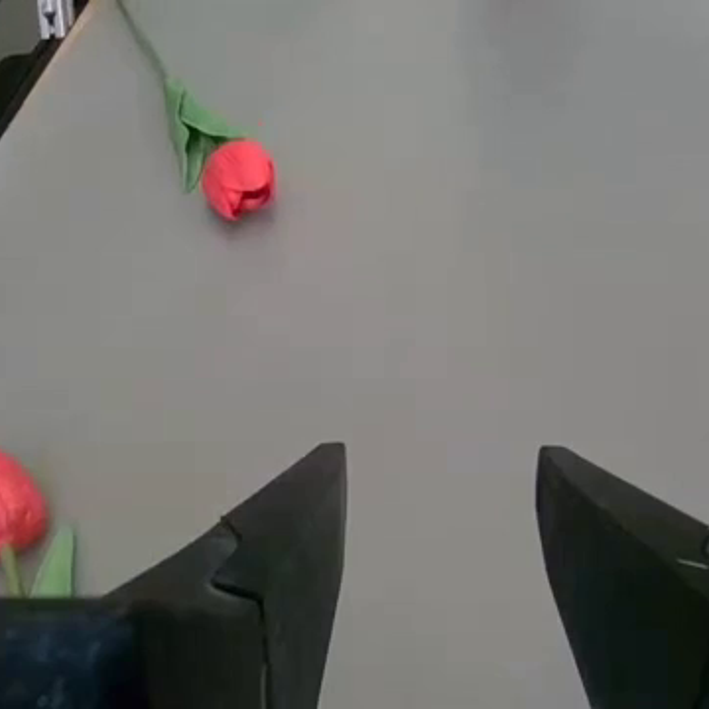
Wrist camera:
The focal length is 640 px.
**If the photo is rotated 90 degrees clockwise, which ends up farther right: the tulip stem at 4,550 or the red tulip at 237,180?**
the red tulip

**Viewing this photo on a small screen that starts at the top and scrolls down, which of the tulip stem at 4,550 or the red tulip at 237,180 comes into view first?**
the red tulip

**Measuring sideways from the red tulip at 237,180, which edge of the frame, right or left, could a ruler reach in the shortest distance?**
left

**If a ripple spread out evenly in all directions from the camera, which object would it pass first, the tulip stem at 4,550 or the red tulip at 237,180?**
the tulip stem

**After rotating the image 360 degrees, does the red tulip at 237,180 appear to the left of the tulip stem at 4,550?**
no

